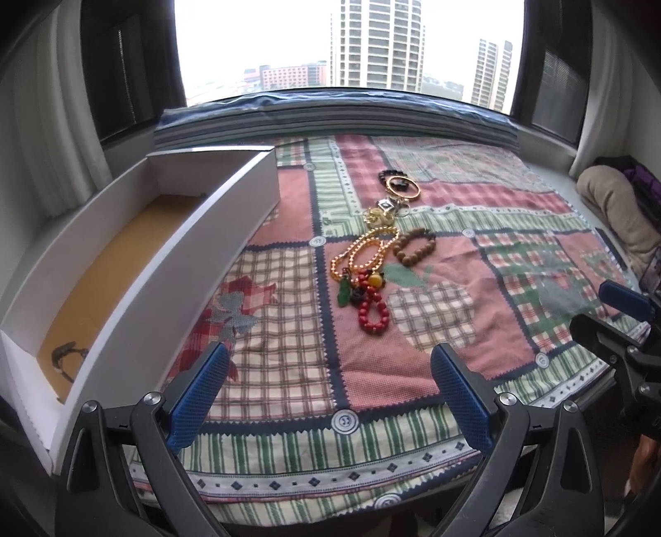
| depth at the long white box located at (198, 248) (centimetres) | 24 |
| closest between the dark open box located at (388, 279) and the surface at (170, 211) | No dark open box visible. |
